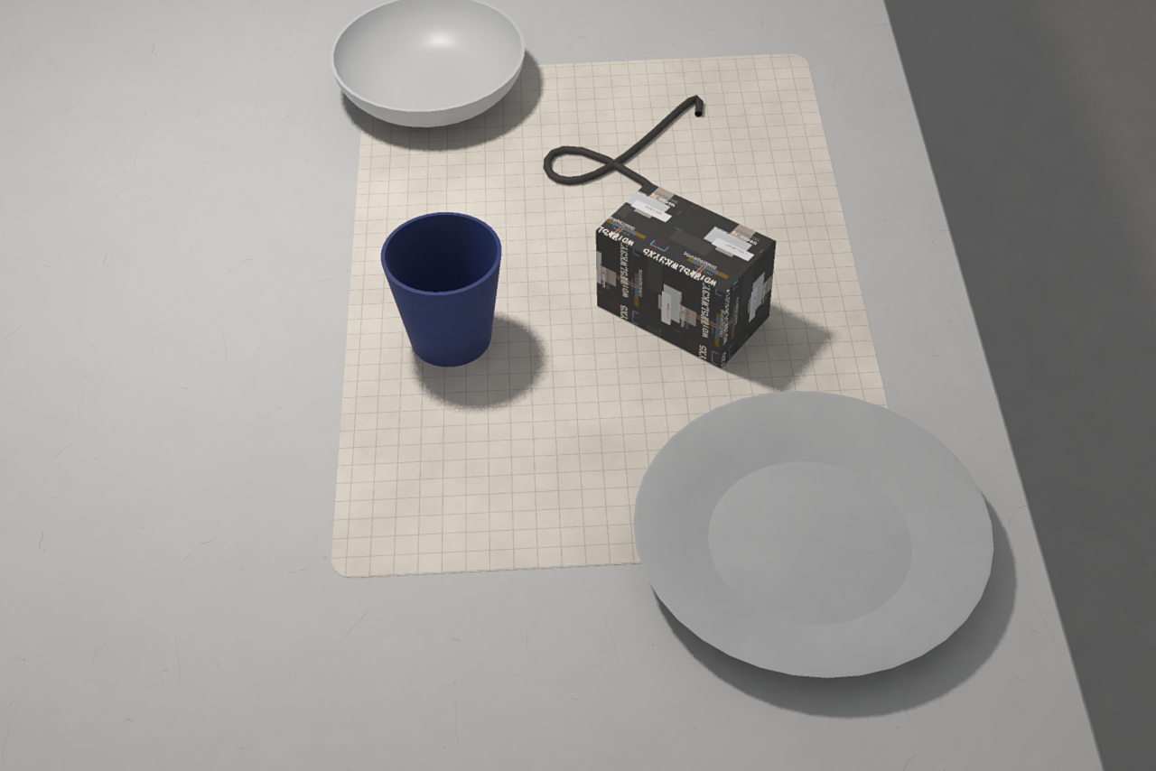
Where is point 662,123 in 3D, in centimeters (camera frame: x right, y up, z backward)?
(7.2, 22.5, -138.6)

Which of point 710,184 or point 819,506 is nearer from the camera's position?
point 819,506

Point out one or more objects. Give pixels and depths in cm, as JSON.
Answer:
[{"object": "bowl", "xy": [428, 60], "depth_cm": 145.7}, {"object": "plate", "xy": [813, 534], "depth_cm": 109.3}]

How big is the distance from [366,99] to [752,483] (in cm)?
48.7

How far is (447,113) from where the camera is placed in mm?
1348

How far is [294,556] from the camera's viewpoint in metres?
1.095

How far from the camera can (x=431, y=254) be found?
3.973 ft

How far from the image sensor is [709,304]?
116.2 centimetres

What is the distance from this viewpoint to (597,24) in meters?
1.496

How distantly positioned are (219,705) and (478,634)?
169mm

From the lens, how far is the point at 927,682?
3.345 feet

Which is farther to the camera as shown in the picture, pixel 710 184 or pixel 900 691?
pixel 710 184

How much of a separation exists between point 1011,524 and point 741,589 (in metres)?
0.195

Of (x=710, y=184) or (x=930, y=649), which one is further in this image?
(x=710, y=184)

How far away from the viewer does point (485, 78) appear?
4.708ft

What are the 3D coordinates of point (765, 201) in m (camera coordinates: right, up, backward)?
(0.154, 0.151, -1.326)

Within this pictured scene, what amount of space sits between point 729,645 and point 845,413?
0.215 metres

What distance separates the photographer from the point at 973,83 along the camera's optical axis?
7.948 ft
